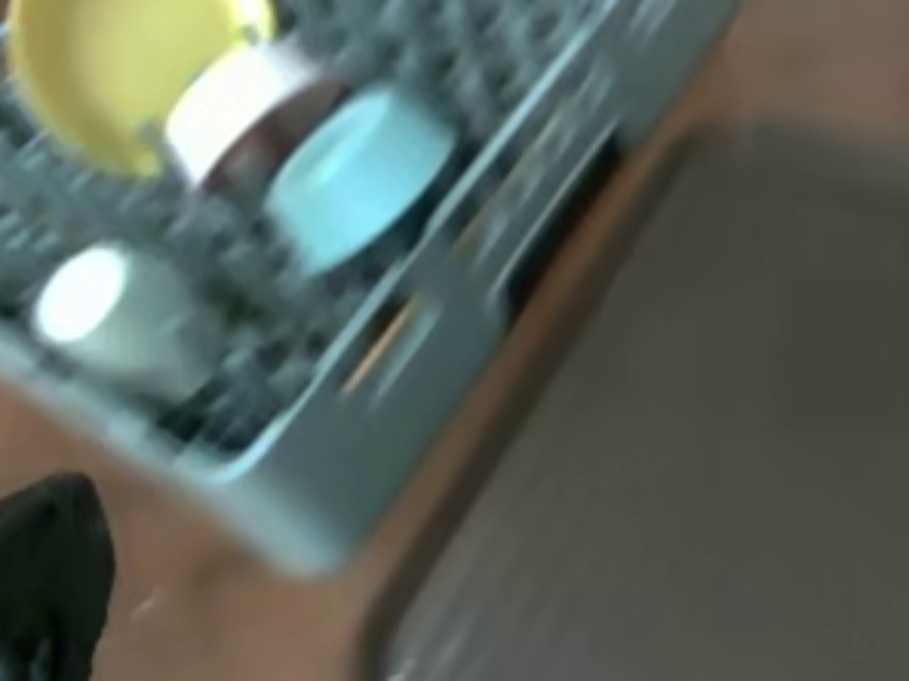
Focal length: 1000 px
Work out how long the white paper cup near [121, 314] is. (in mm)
97

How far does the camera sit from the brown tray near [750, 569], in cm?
45.7

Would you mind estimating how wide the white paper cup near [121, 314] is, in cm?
6.8

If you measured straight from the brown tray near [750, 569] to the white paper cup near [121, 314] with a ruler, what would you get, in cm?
35.3

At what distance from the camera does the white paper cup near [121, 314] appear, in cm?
53.6

